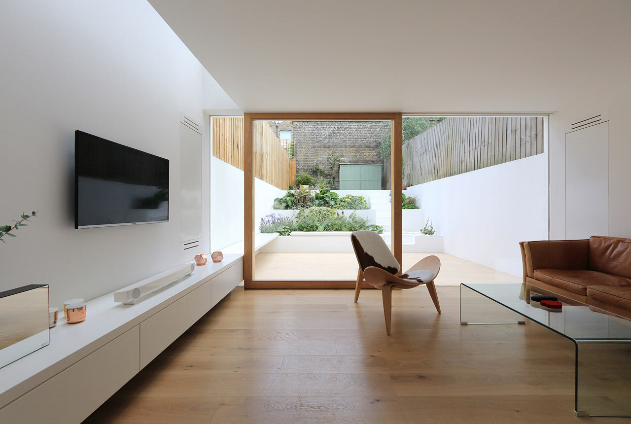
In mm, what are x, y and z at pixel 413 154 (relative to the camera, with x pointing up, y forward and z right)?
(895, 5016, 1520)

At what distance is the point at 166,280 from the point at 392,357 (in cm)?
189

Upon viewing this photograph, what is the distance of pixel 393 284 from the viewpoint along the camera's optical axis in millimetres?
3027

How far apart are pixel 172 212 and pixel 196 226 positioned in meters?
0.68

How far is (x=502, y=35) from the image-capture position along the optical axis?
8.05ft

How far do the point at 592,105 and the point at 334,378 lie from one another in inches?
168

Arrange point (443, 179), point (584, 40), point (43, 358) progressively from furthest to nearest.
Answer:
point (443, 179)
point (584, 40)
point (43, 358)

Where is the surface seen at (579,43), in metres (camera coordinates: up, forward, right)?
(1.34, 2.58, 2.11)

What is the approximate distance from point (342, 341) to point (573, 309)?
1712 mm

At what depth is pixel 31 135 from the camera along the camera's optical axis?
1822mm

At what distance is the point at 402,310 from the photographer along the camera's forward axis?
11.5ft

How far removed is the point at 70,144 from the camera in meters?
2.12

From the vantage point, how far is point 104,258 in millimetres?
2447

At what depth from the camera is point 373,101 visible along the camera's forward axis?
3992 mm

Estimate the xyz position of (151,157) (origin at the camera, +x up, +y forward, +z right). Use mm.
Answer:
(500, 2979, -1509)

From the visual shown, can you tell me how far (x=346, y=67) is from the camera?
3.02 m

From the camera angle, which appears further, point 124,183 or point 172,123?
point 172,123

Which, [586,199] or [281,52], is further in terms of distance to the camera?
[586,199]

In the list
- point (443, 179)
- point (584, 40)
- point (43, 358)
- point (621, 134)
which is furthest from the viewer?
point (443, 179)

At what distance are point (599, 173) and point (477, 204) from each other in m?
2.04

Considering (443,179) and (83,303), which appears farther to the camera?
(443,179)

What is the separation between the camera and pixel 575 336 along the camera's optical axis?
177 cm

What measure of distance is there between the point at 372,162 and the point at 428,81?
1.37 m
